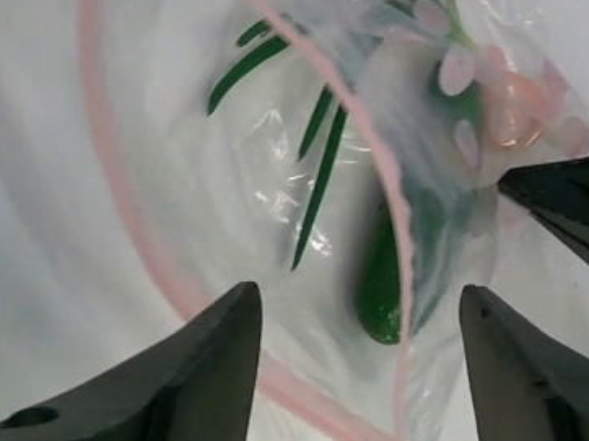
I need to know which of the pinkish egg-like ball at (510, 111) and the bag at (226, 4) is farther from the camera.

pinkish egg-like ball

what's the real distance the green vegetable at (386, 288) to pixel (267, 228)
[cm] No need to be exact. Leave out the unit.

6

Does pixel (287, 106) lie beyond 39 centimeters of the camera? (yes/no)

No.

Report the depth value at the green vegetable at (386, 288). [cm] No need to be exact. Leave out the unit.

30

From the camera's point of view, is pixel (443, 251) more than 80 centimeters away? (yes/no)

No.

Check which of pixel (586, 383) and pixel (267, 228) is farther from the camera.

pixel (267, 228)

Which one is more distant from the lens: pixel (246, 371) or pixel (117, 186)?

pixel (117, 186)

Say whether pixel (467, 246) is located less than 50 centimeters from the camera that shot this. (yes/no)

Yes.

